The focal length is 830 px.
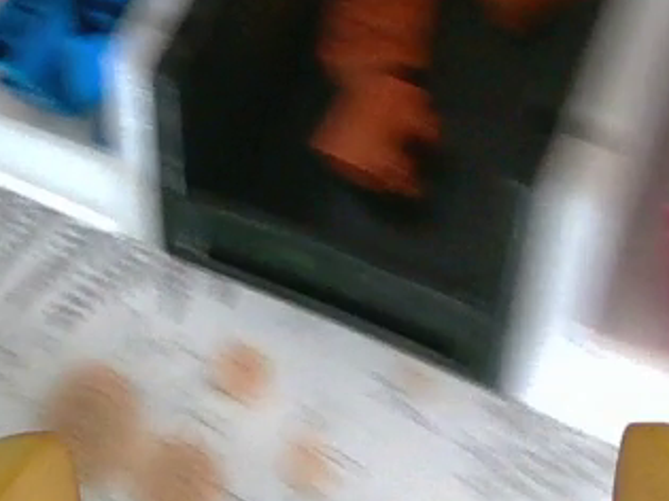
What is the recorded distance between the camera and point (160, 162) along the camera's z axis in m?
0.248

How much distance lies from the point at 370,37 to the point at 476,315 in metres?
0.111

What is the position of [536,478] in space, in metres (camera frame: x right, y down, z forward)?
(0.057, 0.064, 0.243)

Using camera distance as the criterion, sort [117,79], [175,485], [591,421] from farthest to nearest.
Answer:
[175,485], [117,79], [591,421]

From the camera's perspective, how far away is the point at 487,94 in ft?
0.923

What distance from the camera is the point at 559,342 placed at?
0.673ft

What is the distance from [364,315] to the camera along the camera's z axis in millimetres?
241

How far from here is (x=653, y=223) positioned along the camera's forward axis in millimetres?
254

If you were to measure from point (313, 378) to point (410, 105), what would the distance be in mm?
92

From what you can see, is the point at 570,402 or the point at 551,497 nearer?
the point at 570,402

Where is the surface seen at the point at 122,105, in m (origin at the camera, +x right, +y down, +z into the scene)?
(-0.063, -0.043, 0.243)

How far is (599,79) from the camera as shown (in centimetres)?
19.0

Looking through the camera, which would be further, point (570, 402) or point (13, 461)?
point (570, 402)

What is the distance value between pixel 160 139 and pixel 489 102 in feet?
0.368

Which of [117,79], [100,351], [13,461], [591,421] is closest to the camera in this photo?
[13,461]

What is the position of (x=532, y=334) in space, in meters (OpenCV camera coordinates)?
(0.049, 0.020, 0.208)

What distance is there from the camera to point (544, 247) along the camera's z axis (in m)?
0.194

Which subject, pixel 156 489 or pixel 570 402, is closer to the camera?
pixel 570 402

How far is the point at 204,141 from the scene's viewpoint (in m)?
0.252

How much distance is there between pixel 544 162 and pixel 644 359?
0.053 m

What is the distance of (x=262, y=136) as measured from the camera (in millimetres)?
281

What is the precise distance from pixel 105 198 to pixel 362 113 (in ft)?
0.290

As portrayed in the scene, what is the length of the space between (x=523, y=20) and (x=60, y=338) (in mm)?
200
